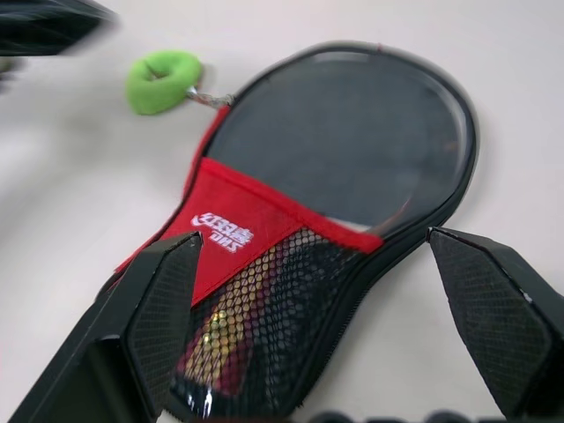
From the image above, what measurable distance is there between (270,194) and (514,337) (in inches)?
6.04

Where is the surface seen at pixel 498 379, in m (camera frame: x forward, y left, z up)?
(0.072, -0.046, -0.035)

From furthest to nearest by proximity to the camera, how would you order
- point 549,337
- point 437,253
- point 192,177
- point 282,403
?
point 192,177 → point 282,403 → point 437,253 → point 549,337

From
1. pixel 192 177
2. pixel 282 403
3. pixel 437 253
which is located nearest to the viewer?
pixel 437 253

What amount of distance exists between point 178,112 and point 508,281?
28.2 cm

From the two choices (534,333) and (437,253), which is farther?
(437,253)

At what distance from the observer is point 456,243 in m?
0.089

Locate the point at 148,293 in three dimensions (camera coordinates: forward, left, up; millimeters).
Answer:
(67, 25, -16)

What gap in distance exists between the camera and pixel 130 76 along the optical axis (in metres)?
0.306

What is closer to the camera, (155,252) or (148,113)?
(155,252)

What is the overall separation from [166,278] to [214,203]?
13.9 cm

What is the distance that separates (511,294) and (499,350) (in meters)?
0.013

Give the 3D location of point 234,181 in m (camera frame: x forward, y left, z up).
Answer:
(0.217, 0.027, 0.018)

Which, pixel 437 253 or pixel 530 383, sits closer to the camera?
pixel 530 383

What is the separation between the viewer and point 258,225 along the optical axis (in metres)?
0.198

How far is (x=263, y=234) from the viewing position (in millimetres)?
193

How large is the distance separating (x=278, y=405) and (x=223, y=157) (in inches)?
6.30

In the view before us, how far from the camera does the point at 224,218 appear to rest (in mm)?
204

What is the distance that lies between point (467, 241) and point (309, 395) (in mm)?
113

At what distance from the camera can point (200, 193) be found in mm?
219

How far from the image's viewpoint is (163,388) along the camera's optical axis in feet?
0.235

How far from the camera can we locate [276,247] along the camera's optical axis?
18.8 centimetres

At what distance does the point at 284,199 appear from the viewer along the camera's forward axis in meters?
0.204
